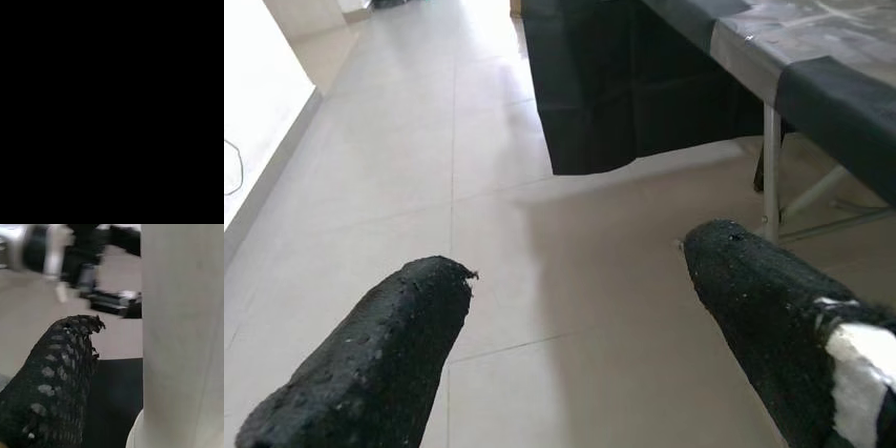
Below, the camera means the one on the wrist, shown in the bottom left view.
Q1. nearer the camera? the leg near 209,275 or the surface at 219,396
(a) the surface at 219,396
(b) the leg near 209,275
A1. (b) the leg near 209,275

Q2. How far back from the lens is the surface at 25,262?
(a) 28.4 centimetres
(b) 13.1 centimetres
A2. (a) 28.4 centimetres

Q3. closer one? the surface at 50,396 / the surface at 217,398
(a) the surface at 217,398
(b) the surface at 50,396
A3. (b) the surface at 50,396

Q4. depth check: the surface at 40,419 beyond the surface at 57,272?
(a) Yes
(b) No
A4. (b) No

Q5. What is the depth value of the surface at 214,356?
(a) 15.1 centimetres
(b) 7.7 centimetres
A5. (b) 7.7 centimetres

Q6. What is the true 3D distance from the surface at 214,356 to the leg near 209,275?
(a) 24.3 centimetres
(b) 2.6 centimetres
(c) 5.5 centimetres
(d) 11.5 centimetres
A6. (b) 2.6 centimetres

